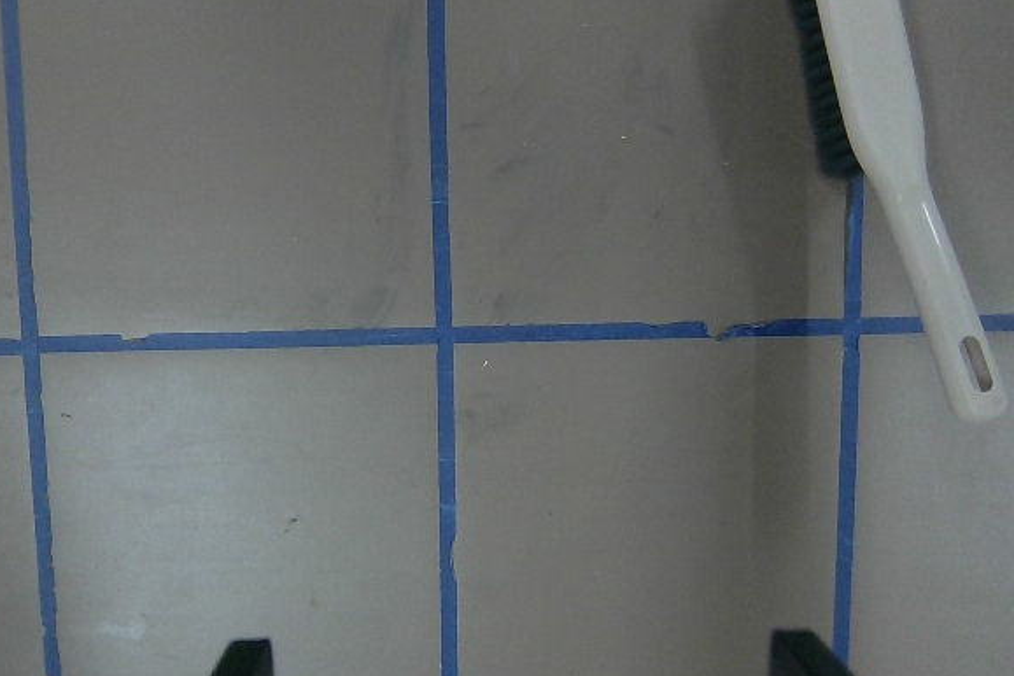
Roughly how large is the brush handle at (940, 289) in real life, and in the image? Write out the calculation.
Real size ≈ 12.2 cm
Opposite edges: (905, 186), (985, 419)
Size in the image = √((985 − 905)² + (419 − 186)²) = 246 px
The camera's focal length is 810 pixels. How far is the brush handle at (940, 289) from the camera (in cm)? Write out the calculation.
Depth = focal length × real size ÷ size in the image = 810 × 12.2 ÷ 246 = 40.2 cm
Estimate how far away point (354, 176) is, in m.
0.467
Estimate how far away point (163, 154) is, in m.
0.466
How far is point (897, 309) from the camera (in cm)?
47.4
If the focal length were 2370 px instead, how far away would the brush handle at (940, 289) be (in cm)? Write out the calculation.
Depth = focal length × real size ÷ size in the image = 2370 × 12.2 ÷ 246 = 117.5 cm
